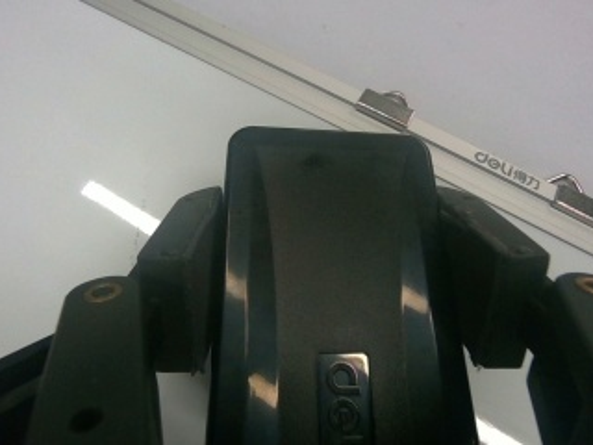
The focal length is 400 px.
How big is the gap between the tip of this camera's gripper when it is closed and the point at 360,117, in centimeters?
4.8

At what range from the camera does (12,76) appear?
0.14 m

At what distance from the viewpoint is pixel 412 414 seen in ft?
0.23

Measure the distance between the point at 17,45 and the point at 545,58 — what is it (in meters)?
0.21

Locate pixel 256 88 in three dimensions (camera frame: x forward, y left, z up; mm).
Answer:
(140, 14, 47)

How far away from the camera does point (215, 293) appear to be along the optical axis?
81mm

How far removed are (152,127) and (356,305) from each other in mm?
92

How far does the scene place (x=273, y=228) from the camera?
0.272 feet

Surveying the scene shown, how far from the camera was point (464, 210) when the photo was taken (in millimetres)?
84

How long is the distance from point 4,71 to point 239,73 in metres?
0.08

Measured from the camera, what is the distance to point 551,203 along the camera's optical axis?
0.12 m

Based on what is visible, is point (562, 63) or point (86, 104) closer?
point (86, 104)

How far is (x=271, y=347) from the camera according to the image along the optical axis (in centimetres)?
7.2

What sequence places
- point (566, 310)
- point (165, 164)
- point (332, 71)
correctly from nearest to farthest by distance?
1. point (566, 310)
2. point (165, 164)
3. point (332, 71)

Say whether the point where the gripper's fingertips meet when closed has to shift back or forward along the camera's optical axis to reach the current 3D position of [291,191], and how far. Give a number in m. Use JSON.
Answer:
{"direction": "back", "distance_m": 0.026}

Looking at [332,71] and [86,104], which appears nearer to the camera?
[86,104]

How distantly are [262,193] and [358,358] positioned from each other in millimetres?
38

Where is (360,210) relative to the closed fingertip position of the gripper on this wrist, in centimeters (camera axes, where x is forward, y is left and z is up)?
(-2.7, -0.5, 0.9)

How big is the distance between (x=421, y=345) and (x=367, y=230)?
24mm

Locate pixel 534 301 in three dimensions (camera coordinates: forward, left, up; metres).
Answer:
(0.069, -0.041, -0.014)

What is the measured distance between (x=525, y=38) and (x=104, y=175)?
181 millimetres

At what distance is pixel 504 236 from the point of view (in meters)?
0.07

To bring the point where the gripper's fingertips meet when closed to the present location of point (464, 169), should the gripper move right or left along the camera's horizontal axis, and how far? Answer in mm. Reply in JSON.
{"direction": "right", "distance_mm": 45}

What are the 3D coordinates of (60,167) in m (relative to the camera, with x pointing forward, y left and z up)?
(0.122, 0.072, 0.017)

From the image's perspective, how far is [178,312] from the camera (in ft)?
0.23

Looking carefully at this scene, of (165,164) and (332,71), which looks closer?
(165,164)

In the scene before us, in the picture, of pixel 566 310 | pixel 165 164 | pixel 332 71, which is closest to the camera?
pixel 566 310
